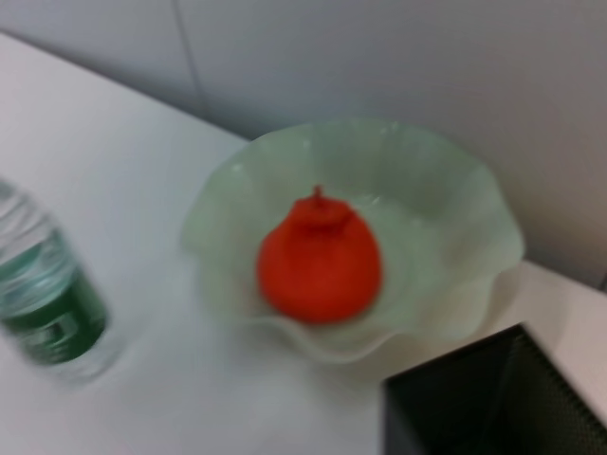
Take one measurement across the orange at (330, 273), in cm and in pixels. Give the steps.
Real size ≈ 7.9 cm
Opposite edges: (277, 227), (368, 305)
Apparent size = √((368 − 277)² + (305 − 227)²) = 120 px
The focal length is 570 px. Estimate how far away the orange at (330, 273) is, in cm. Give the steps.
Distance = focal length × real size ÷ apparent size = 570 × 7.9 ÷ 120 = 37.5 cm
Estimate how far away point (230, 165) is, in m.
0.434
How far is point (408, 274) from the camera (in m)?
0.411
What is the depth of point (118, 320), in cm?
41.1
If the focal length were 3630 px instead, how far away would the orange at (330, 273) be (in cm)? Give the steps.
Distance = focal length × real size ÷ apparent size = 3630 × 7.9 ÷ 120 = 239.0 cm
